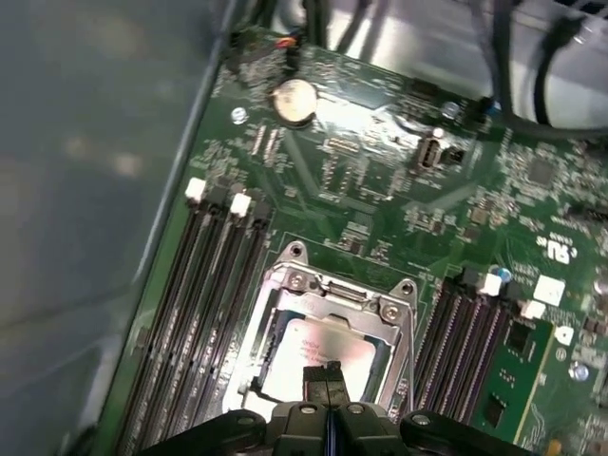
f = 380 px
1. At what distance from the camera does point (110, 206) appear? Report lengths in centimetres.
12.8 centimetres
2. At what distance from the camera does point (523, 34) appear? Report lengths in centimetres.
19.4 centimetres
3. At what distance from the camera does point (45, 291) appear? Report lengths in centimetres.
10.8 centimetres
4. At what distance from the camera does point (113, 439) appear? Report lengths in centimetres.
17.7 centimetres
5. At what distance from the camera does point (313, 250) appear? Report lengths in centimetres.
18.0 centimetres
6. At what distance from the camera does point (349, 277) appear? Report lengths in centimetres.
18.0 centimetres
